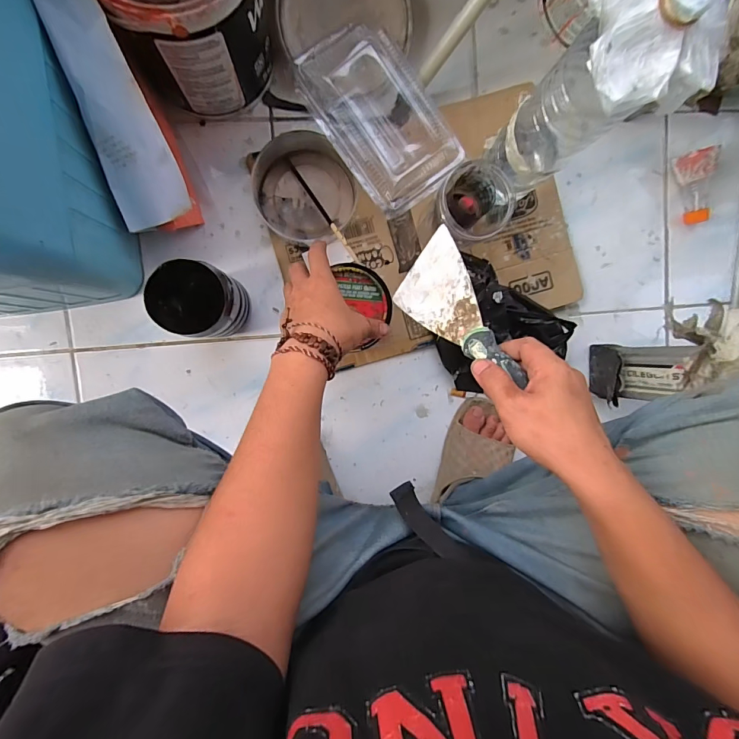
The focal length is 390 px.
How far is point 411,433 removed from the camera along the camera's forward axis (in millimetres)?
612

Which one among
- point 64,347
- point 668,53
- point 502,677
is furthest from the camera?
point 64,347

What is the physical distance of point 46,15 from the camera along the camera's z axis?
38.8cm

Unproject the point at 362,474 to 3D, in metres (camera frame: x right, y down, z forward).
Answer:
(-0.011, 0.161, 0.604)

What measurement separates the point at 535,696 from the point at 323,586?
172 mm

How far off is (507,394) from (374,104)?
1.581 ft

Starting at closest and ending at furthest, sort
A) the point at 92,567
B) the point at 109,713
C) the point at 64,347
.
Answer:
the point at 109,713
the point at 92,567
the point at 64,347

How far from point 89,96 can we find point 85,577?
1.522 feet

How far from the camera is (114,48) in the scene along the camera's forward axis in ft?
1.287

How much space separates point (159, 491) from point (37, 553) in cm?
6.6

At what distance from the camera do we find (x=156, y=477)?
0.263m

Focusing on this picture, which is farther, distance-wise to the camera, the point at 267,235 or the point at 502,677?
the point at 267,235

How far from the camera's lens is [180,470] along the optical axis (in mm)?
274

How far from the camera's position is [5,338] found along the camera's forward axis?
1.798ft

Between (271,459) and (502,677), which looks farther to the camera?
(271,459)

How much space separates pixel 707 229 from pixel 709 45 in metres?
0.434

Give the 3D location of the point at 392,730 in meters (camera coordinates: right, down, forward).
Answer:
(0.010, 0.152, 0.166)

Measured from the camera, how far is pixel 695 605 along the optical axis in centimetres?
24.3

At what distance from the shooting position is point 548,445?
0.278m

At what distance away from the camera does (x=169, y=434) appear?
11.56 inches

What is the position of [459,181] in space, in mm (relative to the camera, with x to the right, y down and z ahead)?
(113, -236, 495)

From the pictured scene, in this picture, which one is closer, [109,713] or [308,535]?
[109,713]

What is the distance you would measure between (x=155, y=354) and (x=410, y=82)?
20.08 inches
